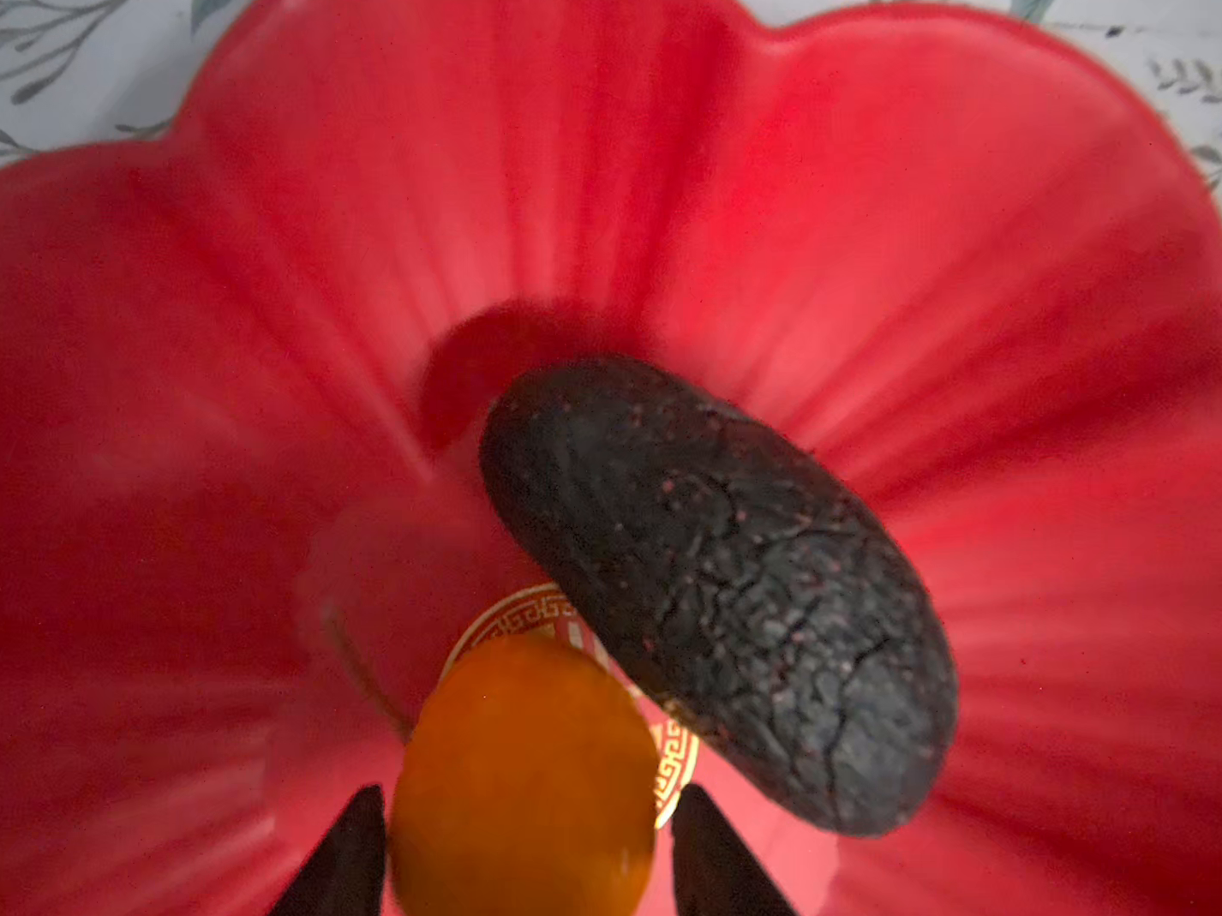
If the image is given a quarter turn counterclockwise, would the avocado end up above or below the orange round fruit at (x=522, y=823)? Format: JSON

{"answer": "above"}

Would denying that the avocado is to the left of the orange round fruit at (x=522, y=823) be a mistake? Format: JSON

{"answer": "no"}

